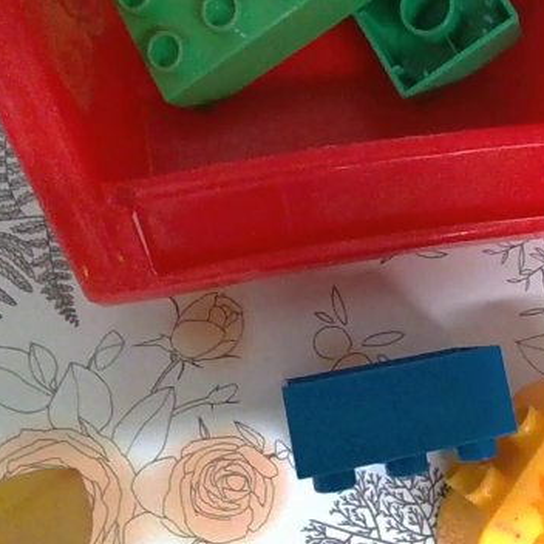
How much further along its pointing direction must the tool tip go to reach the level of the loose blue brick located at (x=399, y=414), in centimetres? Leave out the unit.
3.1
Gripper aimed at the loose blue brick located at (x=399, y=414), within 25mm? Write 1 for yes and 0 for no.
1
